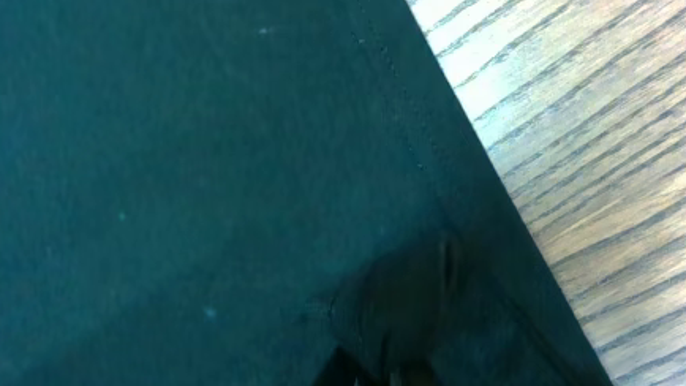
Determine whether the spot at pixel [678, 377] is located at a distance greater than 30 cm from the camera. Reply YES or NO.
NO.
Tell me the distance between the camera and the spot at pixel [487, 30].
14.9 cm.
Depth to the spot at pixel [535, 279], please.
14.6 cm.
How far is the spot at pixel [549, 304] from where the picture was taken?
14.5 cm.
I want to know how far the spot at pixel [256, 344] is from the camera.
16.9 cm.
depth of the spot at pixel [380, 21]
15.7 cm.
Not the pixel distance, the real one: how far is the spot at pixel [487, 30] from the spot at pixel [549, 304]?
8.2 cm.
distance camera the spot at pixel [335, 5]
16.0 cm.
